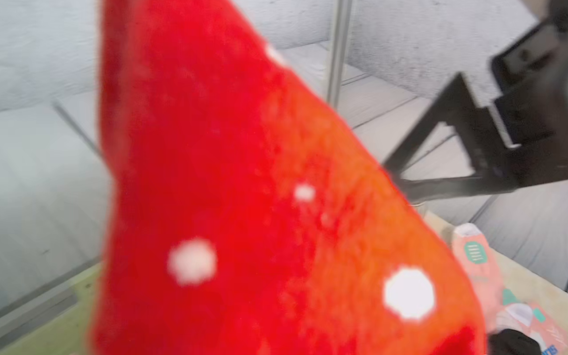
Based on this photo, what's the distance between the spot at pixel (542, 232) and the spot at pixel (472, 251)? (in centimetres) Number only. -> 16.0
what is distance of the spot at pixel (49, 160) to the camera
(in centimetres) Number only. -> 42.4
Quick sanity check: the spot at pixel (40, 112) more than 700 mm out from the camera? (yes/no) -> no
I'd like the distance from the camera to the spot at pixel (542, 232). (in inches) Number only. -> 21.0
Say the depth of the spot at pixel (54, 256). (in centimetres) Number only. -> 46.8
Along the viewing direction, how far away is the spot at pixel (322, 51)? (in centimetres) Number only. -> 69.2
